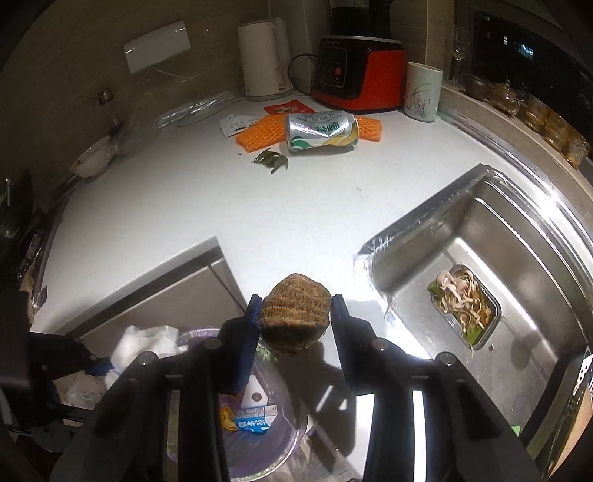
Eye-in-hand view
[request] Jaw opening for the brown husk, in centimeters?
[reply] roughly 4.3 centimeters
[request] Using depth, how far is the counter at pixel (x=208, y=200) from the crushed can at pixel (x=322, y=132), in centimeters?
[reply] roughly 19.2 centimeters
[request] Please tell me the depth of the brown husk as seen from the camera. Answer in centimeters.
[reply] roughly 10.5 centimeters
